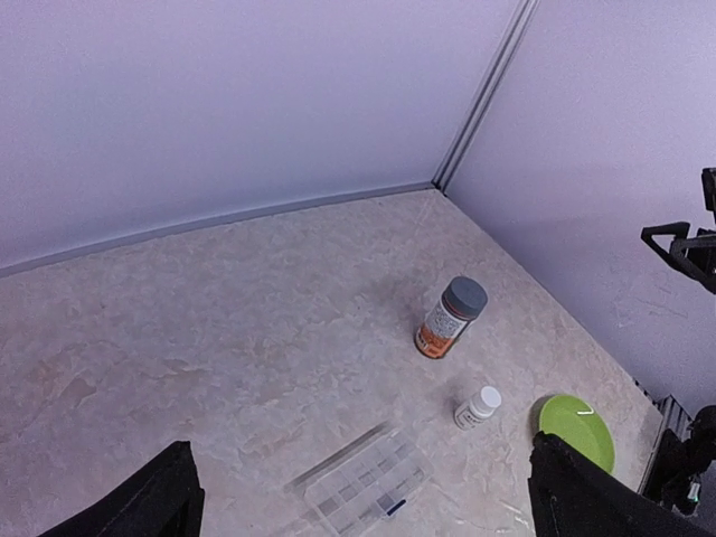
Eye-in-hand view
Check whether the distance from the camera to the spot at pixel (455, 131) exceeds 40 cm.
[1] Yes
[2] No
1
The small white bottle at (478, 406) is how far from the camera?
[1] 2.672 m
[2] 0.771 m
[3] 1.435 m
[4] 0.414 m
4
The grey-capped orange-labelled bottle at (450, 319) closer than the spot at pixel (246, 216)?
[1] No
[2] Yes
2
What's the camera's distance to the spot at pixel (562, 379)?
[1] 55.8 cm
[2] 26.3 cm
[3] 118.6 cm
1
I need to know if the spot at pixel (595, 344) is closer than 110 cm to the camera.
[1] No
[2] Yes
2
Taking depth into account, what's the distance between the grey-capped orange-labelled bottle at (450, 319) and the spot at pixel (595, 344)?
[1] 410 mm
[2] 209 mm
1
